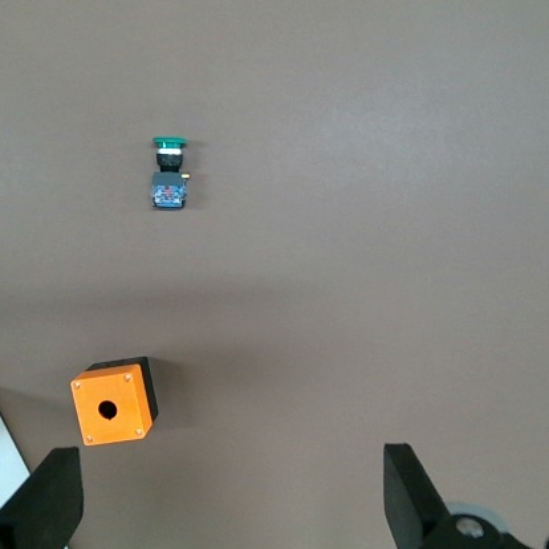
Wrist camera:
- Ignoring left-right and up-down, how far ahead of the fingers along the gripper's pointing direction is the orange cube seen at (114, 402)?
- 15.4 in
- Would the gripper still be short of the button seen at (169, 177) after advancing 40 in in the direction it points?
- No
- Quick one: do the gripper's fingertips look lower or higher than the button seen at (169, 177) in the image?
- Lower
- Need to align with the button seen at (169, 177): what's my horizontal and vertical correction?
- Left: 3.7 in, up: 4.4 in
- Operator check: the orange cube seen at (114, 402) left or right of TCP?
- Left
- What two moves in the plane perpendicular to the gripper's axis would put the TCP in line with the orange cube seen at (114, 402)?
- Left: 6.1 in, down: 5.4 in
